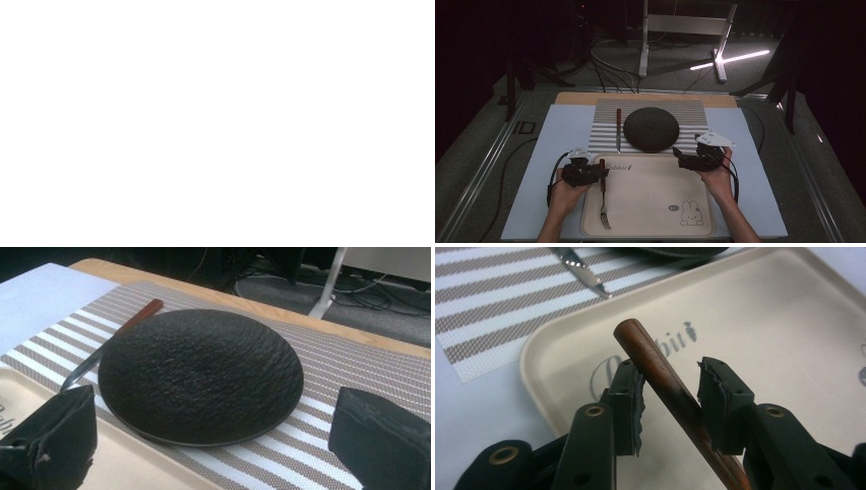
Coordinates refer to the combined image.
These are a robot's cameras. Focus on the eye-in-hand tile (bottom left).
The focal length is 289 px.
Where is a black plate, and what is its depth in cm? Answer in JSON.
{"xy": [201, 374], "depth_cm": 31.1}
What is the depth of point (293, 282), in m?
1.58
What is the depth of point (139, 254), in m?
1.51
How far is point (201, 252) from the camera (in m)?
1.47
